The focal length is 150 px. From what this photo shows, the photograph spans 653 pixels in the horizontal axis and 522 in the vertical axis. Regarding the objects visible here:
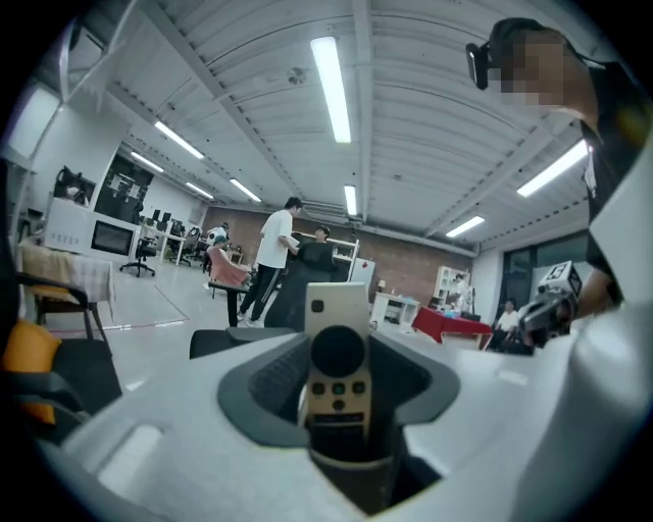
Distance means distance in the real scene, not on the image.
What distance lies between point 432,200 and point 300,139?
2.814 metres

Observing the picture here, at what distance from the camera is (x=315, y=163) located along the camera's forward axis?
2.736 meters

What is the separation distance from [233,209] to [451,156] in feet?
21.991

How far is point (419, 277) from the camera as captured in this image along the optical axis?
4.419m

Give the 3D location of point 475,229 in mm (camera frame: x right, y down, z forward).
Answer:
(3769, -767, 3250)

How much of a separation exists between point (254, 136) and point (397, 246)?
4.558m

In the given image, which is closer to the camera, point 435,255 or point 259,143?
point 259,143

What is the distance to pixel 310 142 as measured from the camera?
2172 millimetres

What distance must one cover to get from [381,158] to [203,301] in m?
3.624

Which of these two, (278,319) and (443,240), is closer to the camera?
(278,319)

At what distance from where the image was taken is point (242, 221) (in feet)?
16.751

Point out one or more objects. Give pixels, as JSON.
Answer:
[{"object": "remote control", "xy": [338, 347]}]

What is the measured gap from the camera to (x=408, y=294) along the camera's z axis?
14.431 ft

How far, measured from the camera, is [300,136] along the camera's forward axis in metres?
2.059

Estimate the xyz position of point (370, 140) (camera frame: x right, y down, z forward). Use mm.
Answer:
(451, -1521, 1663)

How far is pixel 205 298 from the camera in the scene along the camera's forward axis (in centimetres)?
204.9

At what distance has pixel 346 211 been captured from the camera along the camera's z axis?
14.497ft

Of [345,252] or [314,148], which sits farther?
[345,252]
